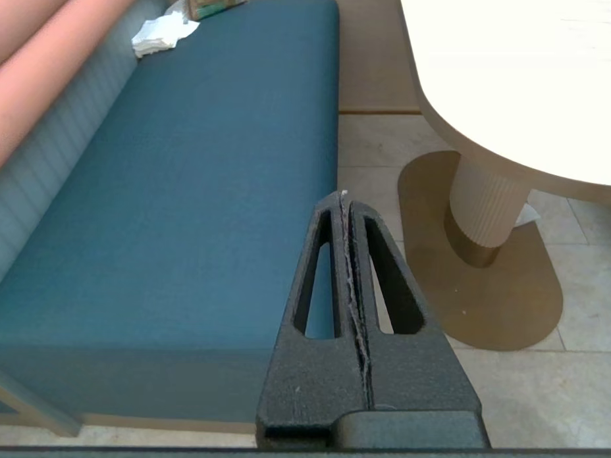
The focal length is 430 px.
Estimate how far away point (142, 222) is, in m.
0.67
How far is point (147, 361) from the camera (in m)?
0.56
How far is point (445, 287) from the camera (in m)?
1.13
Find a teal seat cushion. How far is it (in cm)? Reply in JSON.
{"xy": [176, 201], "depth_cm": 70.3}
